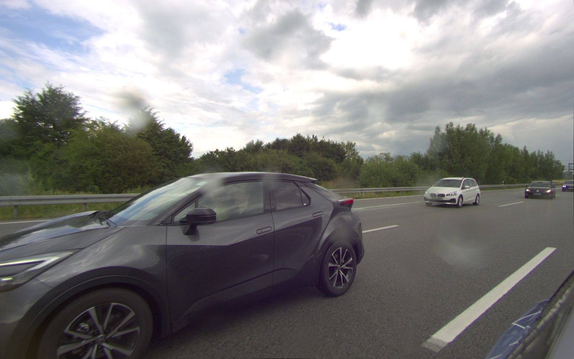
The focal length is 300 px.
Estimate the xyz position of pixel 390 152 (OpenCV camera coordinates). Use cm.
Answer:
(1901, -406, 5255)

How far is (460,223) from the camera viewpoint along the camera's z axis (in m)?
9.68

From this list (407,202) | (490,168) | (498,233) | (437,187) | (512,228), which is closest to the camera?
(498,233)

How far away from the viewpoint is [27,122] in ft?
85.6

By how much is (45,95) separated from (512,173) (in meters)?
81.4

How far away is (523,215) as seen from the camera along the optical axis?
11945mm

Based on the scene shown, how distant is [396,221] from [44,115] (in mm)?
32317

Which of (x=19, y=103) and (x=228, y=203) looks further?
(x=19, y=103)

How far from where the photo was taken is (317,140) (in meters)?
72.4

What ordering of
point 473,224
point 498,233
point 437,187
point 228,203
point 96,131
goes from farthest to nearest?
point 96,131 > point 437,187 > point 473,224 > point 498,233 > point 228,203

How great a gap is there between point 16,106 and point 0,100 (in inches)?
203

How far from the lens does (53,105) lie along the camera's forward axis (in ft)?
92.0

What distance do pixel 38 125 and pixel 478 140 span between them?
5475 centimetres

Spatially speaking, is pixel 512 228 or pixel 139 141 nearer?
pixel 512 228

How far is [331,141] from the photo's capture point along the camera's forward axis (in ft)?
237

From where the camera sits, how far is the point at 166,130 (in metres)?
29.5

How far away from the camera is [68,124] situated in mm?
28012

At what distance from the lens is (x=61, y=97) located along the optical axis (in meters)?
29.4

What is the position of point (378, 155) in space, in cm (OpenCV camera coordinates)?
(1680, -353, 5227)

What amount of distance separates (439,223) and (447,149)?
41.2 meters

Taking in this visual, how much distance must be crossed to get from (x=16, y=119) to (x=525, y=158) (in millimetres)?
86311

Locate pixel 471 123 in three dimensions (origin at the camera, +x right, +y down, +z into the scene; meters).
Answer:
(29.77, -8.08, 47.03)

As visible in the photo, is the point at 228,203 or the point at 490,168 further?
the point at 490,168
